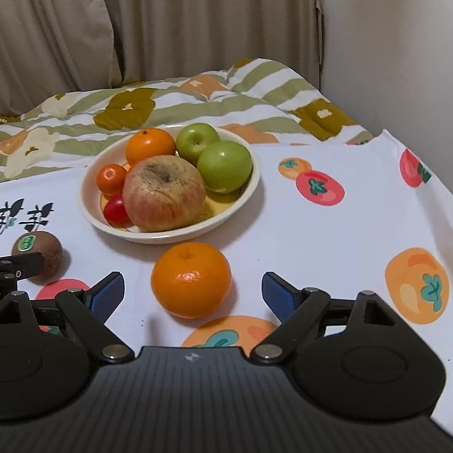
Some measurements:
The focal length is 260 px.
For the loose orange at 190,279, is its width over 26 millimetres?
yes

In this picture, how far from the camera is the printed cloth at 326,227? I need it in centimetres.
About 23.8 centimetres.

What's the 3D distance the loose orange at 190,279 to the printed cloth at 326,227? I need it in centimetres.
Approximately 15.7 centimetres.

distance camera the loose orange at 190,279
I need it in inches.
I'd say 6.7 inches.

